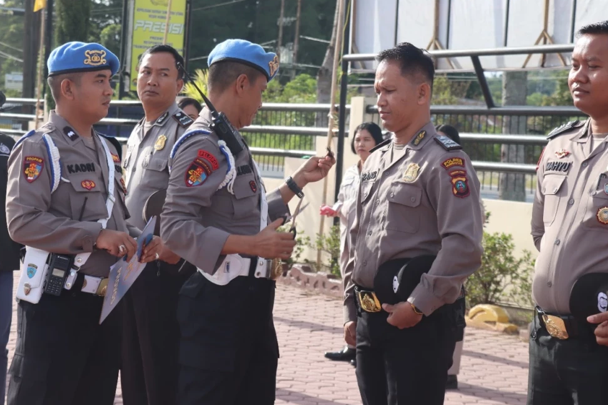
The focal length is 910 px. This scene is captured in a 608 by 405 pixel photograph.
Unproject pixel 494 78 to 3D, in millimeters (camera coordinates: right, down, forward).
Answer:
(7642, -4965, 36949)

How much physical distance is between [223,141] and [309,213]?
333 inches

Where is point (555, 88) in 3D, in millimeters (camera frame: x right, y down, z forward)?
(10760, -4878, 39368)

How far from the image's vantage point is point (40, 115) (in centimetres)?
1831

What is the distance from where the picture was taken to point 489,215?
9.60 m

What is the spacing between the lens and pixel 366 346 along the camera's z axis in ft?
12.6

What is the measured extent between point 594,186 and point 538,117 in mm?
7402

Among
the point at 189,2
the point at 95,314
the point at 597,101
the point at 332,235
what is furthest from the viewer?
the point at 189,2

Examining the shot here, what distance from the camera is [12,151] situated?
3.93 m

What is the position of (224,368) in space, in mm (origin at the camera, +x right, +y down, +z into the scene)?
(-314, 657, 3607)

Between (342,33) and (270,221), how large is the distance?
22.9 ft

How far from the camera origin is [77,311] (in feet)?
12.8

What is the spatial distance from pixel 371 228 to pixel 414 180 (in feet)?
0.94

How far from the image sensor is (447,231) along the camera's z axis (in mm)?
3664

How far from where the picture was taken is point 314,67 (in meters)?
49.9

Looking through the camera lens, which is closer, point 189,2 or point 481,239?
point 481,239

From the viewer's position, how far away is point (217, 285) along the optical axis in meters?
3.65

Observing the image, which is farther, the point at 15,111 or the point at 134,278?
the point at 15,111

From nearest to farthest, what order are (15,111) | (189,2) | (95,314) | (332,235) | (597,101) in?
(597,101)
(95,314)
(332,235)
(189,2)
(15,111)

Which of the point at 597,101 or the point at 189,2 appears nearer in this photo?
the point at 597,101

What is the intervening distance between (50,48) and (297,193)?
16.9 metres

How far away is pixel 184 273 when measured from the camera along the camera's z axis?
435cm

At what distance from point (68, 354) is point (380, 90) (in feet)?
5.71
